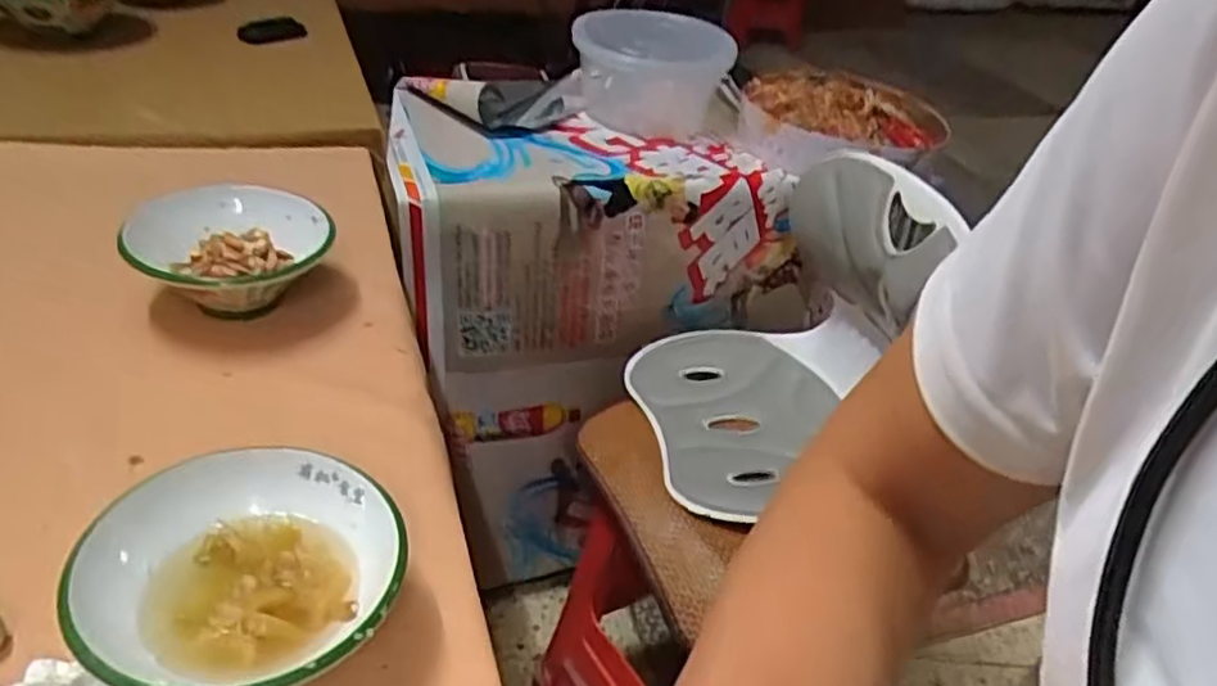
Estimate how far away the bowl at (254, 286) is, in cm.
84.9
